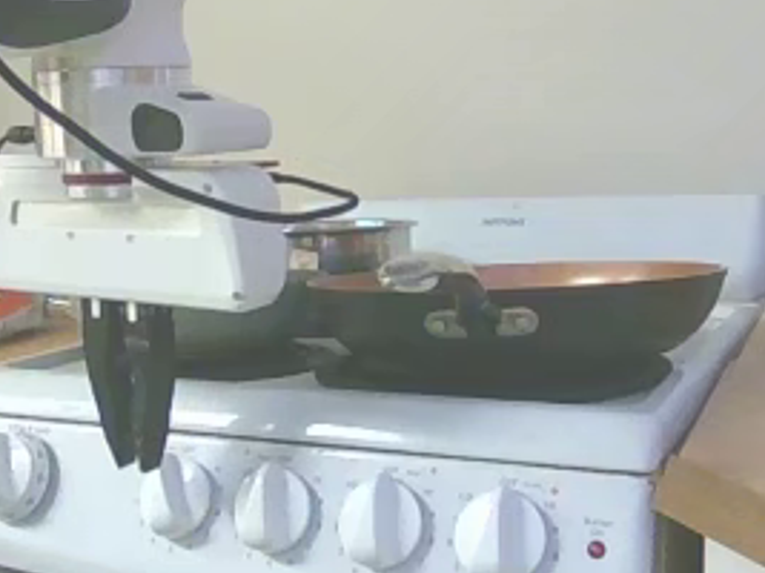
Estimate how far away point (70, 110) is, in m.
0.581
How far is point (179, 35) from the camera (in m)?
0.602
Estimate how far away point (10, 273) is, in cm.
66.2
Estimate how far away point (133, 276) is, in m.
0.605
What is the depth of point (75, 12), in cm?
52.2
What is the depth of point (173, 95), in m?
0.587
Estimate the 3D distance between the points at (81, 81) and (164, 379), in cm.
17.2
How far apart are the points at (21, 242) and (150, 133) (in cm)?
13.3
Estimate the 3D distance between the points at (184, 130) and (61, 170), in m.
0.106
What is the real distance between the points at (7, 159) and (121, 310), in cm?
12.6
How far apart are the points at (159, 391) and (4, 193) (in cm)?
14.6
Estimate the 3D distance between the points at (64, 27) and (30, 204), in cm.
15.0
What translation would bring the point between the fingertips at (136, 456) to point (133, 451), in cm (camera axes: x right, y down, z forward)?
0.1, -0.5, -1.5
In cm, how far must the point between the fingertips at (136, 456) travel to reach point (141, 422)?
2.9
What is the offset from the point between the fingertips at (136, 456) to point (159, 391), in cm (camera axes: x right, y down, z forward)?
1.5, -3.9, -1.2
